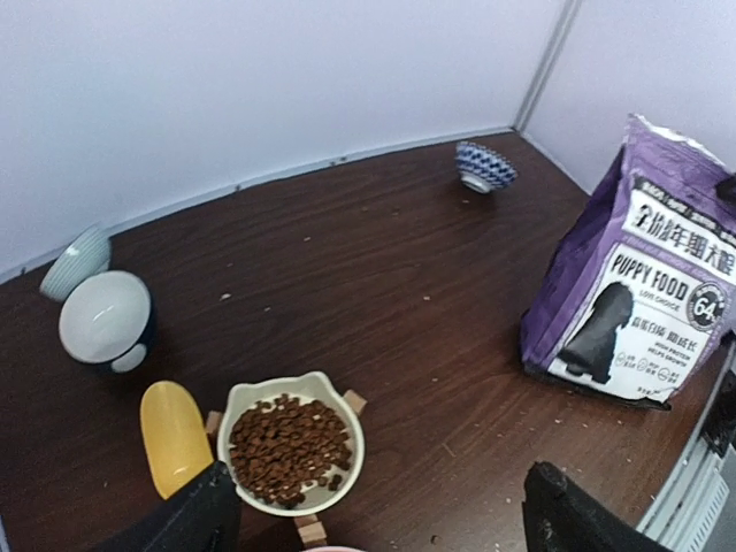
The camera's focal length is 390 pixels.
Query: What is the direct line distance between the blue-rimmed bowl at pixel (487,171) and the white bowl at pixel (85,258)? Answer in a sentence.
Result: The estimated distance from the white bowl at pixel (85,258) to the blue-rimmed bowl at pixel (487,171) is 57.7cm.
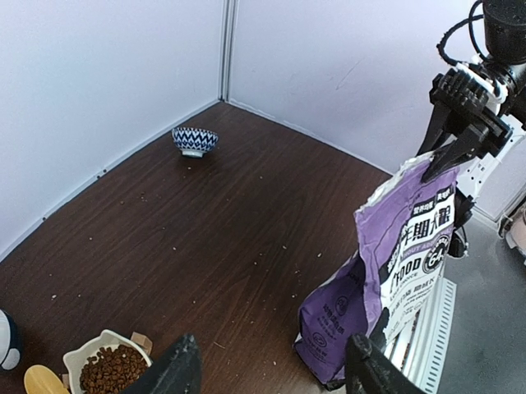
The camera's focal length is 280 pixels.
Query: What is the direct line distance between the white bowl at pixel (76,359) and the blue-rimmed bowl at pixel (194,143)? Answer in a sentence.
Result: The estimated distance from the blue-rimmed bowl at pixel (194,143) to the white bowl at pixel (76,359) is 48.6cm.
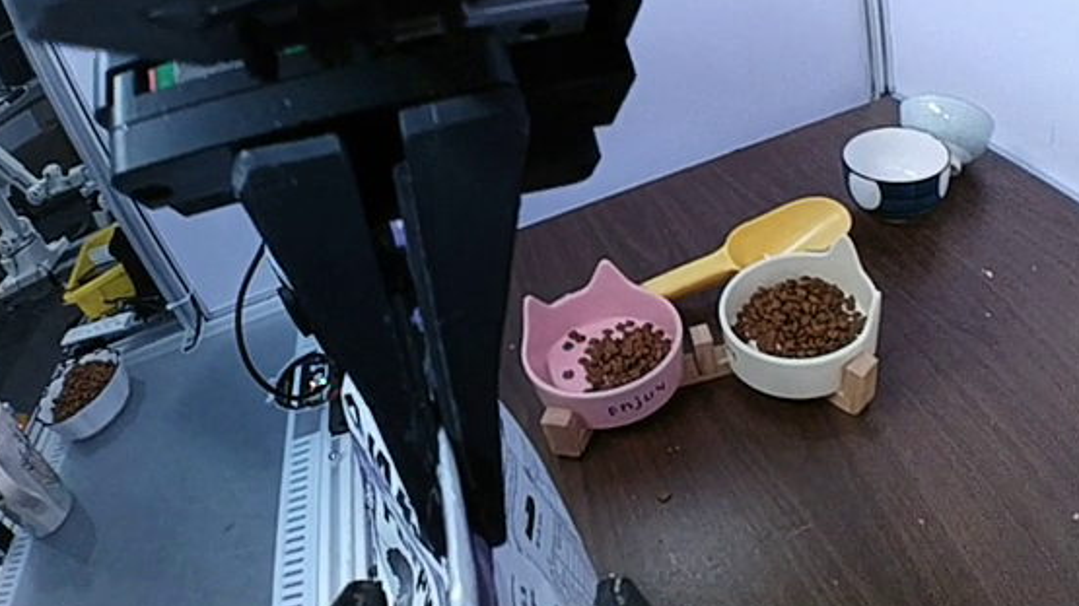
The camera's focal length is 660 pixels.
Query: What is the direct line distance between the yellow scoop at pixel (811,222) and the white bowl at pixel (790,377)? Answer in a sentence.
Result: The estimated distance from the white bowl at pixel (790,377) to the yellow scoop at pixel (811,222) is 17.9cm.
